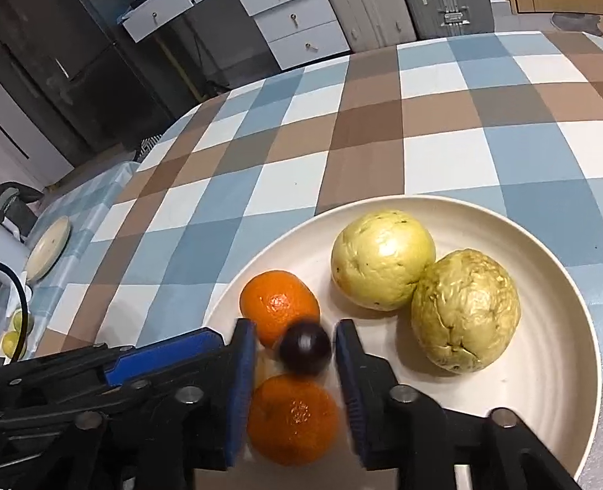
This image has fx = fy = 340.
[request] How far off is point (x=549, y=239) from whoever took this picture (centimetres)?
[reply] 15.5
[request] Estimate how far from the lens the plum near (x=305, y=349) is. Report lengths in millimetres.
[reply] 136
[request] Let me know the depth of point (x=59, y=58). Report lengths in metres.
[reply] 1.460
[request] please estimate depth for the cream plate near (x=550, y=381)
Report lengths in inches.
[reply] 4.3
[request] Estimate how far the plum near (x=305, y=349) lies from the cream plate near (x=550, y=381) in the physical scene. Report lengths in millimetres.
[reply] 112
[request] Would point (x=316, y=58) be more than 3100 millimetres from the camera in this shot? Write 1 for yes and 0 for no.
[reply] 0
